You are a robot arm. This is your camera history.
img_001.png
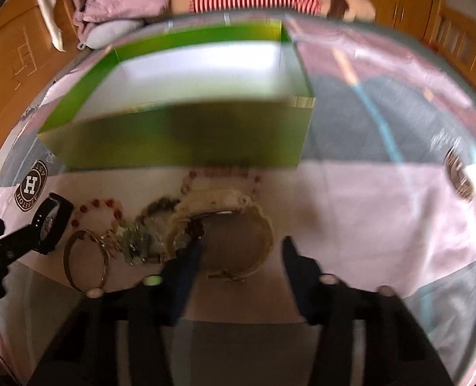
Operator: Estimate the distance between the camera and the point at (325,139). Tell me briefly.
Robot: The point at (325,139) sits 18.7 centimetres from the camera.
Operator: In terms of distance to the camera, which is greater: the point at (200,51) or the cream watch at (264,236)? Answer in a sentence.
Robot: Given the point at (200,51) and the cream watch at (264,236), the farther one from the lens is the point at (200,51).
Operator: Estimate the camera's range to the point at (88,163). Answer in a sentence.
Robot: The range from the camera to the point at (88,163) is 18.0 centimetres.
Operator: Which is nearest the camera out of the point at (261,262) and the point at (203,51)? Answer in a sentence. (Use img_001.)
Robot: When the point at (261,262) and the point at (203,51) are compared by distance to the camera, the closer is the point at (261,262).
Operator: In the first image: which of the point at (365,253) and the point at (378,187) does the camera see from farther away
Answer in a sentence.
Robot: Of the point at (365,253) and the point at (378,187), the one with the larger depth is the point at (378,187).
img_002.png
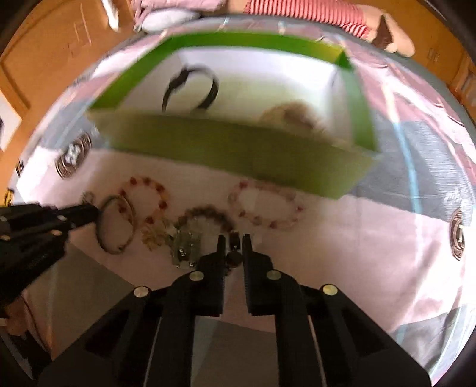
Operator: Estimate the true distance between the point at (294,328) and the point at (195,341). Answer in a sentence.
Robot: The Euclidean distance from the point at (294,328) to the point at (195,341) measures 11.3 centimetres.
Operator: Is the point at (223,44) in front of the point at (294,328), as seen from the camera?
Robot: nope
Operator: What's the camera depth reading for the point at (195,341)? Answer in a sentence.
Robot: From where the picture was taken, the point at (195,341) is about 11.1 centimetres away.
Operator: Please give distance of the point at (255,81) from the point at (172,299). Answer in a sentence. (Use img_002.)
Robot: The segment joining the point at (255,81) and the point at (172,299) has a length of 27.2 centimetres.
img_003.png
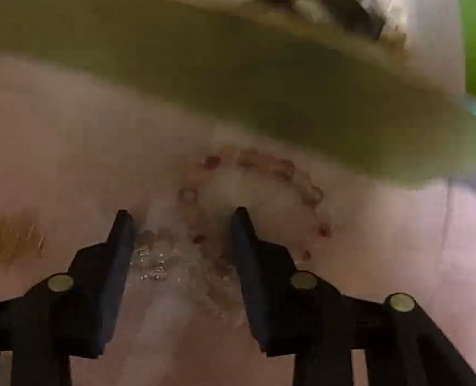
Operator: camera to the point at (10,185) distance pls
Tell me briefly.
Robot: The point at (10,185) is at a depth of 12.1 centimetres.
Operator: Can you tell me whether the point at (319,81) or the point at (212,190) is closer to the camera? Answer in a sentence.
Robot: Of the point at (319,81) and the point at (212,190), nearest the camera position is the point at (319,81).
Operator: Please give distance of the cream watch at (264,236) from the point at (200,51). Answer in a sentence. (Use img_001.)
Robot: A string stretched from the cream watch at (264,236) to the point at (200,51) would measure 27.5 centimetres.
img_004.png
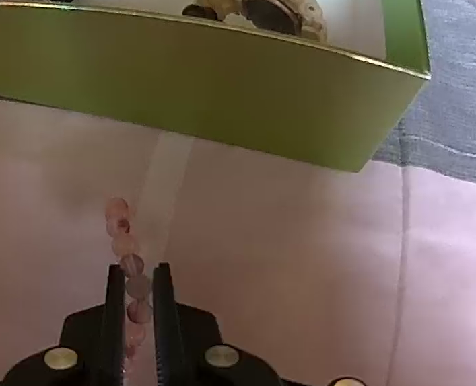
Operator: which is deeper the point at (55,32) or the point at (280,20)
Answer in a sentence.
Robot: Comparing the point at (55,32) with the point at (280,20), the object at greater depth is the point at (280,20).
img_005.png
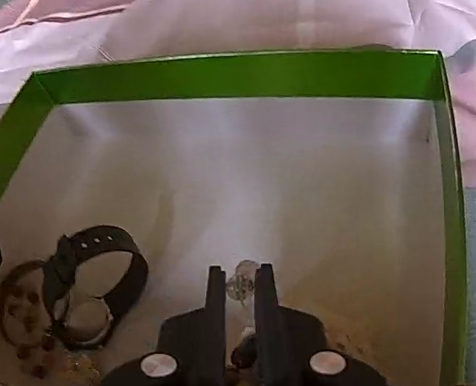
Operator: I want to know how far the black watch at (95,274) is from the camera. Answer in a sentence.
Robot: Judging by eye, the black watch at (95,274) is 26.2 centimetres from the camera.
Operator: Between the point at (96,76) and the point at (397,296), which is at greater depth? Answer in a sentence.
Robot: In this photo, of the point at (96,76) and the point at (397,296), the more distant one is the point at (96,76).
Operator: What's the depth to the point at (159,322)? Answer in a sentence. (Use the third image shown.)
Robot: Measured from the camera, the point at (159,322) is 12.0 centimetres away.
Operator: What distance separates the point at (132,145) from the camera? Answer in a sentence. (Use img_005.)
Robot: The camera is separated from the point at (132,145) by 31.9 centimetres.
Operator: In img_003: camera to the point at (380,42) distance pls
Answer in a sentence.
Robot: The point at (380,42) has a depth from the camera of 11.9 centimetres.
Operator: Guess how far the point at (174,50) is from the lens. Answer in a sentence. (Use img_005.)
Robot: The estimated depth of the point at (174,50) from the camera is 39.0 centimetres.
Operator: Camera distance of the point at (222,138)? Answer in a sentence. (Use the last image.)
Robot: The distance between the lens and the point at (222,138) is 29.7 centimetres.
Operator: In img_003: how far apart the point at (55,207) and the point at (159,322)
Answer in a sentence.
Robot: The Euclidean distance from the point at (55,207) to the point at (159,322) measures 6.2 centimetres.
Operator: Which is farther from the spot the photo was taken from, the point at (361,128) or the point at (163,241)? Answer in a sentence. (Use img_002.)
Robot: Of the point at (361,128) and the point at (163,241), the one sitting further away is the point at (163,241).
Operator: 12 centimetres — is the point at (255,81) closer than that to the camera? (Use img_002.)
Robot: nope
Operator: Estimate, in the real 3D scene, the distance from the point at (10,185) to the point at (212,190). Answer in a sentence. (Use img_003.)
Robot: The point at (10,185) and the point at (212,190) sit about 8.7 centimetres from each other.
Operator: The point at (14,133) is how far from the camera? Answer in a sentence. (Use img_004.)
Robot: The z-distance from the camera to the point at (14,133) is 17.4 centimetres.
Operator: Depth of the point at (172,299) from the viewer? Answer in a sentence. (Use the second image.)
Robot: Judging by eye, the point at (172,299) is 6.1 centimetres from the camera.
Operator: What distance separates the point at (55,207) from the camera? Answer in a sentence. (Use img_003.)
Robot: The z-distance from the camera to the point at (55,207) is 12.2 centimetres.
